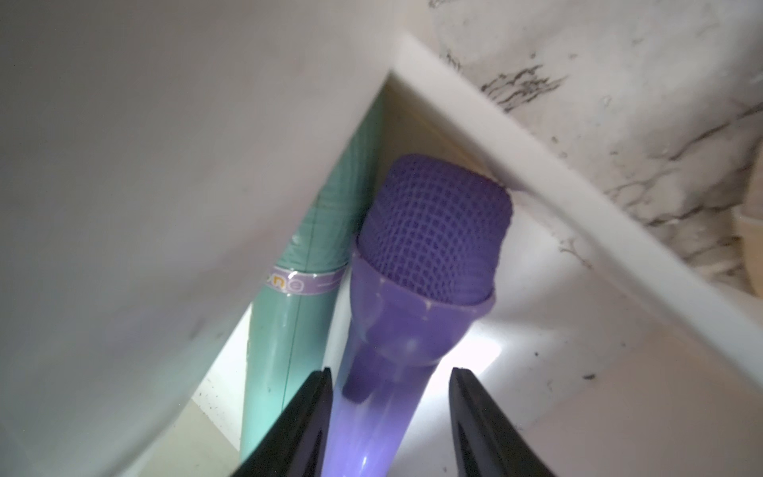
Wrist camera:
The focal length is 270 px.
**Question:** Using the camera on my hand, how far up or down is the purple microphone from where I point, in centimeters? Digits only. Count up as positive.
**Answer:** 5.2

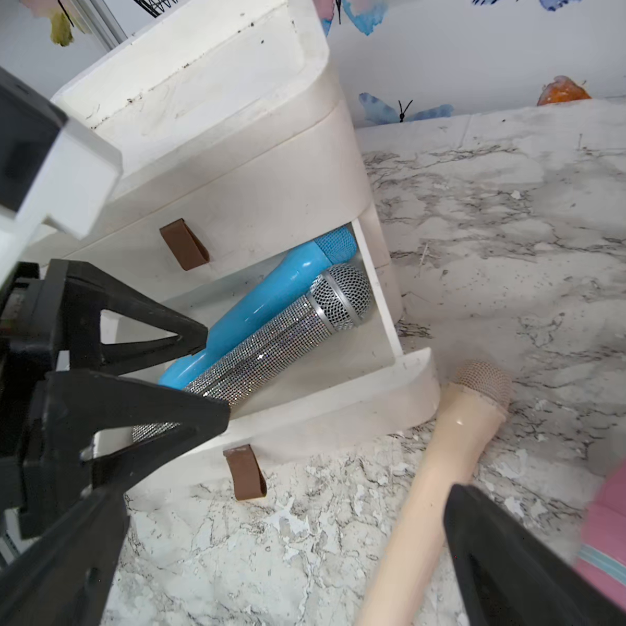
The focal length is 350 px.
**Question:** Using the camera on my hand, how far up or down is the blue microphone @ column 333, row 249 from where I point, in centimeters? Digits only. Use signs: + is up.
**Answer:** 0.7

